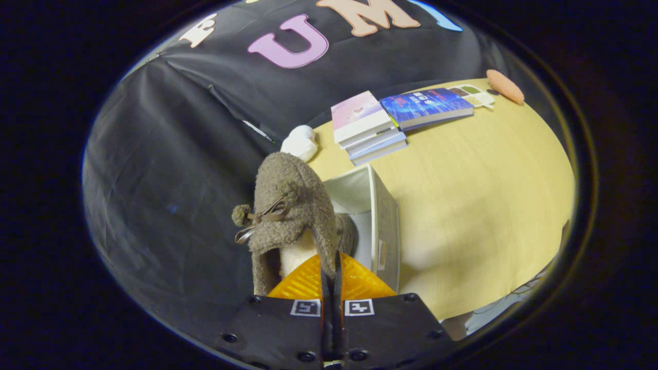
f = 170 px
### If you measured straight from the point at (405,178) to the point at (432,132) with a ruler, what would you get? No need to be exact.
7 inches

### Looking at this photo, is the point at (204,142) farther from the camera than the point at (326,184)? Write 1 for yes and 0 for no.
1

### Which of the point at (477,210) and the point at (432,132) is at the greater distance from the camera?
the point at (432,132)

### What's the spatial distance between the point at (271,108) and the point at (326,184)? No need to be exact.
29 inches

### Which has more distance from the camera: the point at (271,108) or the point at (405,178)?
the point at (271,108)

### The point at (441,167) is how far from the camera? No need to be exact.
13 inches

